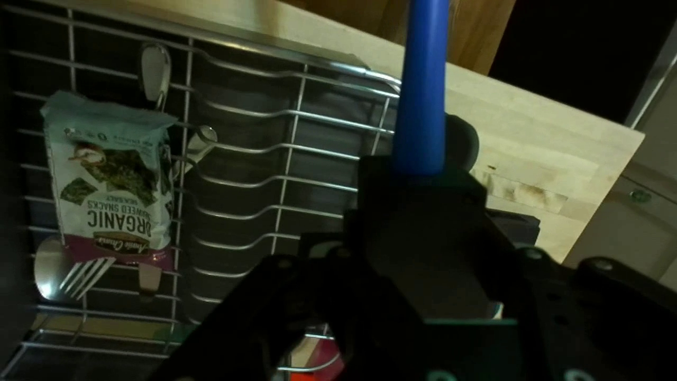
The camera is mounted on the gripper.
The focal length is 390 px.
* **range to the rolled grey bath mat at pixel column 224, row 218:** Not in this picture
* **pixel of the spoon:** column 50, row 272
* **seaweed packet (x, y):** column 113, row 180
